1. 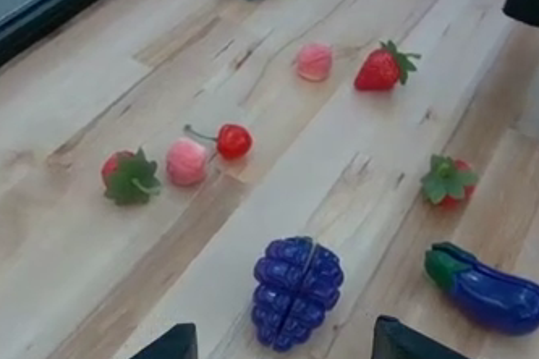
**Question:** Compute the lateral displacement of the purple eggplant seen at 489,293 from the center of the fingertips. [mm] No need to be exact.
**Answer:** Probably 138 millimeters right.

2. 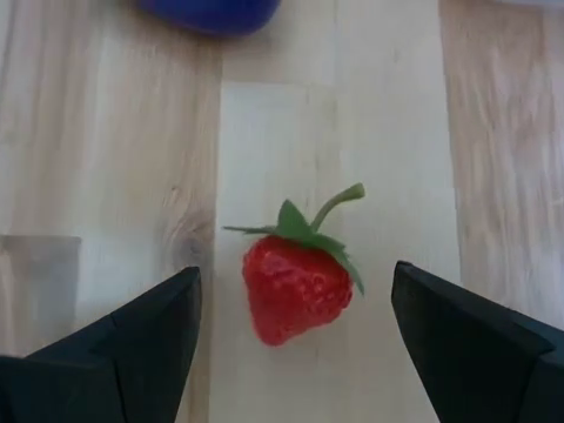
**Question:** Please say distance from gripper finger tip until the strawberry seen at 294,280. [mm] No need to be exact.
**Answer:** 11 millimeters away.

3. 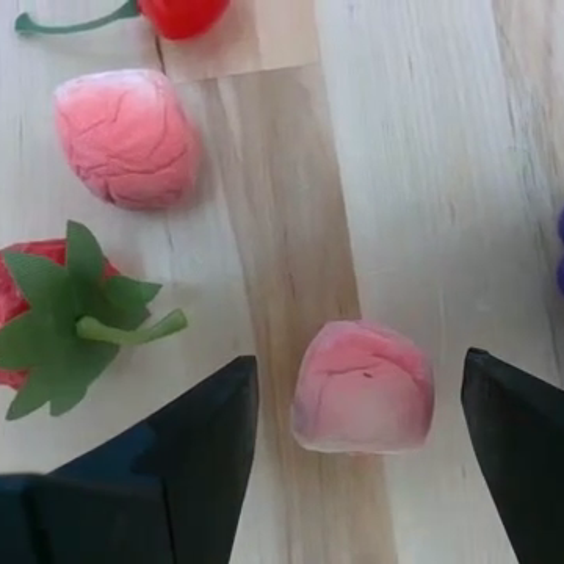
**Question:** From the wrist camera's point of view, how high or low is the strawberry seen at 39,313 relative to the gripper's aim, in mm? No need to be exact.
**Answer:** 19 millimeters up in the wrist view.

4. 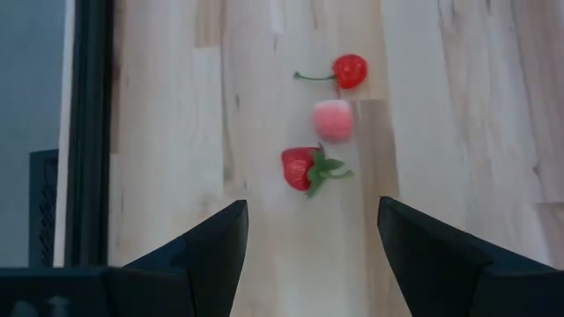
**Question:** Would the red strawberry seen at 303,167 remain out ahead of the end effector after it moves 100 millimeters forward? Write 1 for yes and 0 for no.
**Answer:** 0

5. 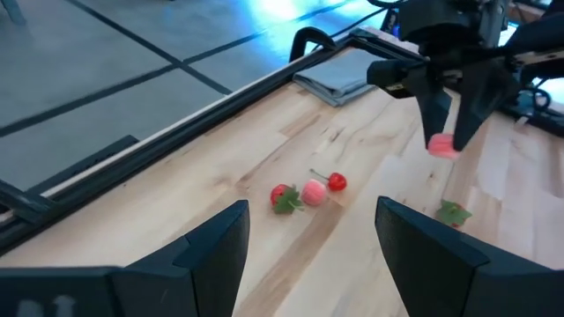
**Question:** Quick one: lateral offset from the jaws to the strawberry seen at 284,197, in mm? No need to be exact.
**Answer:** It's 12 millimeters left.

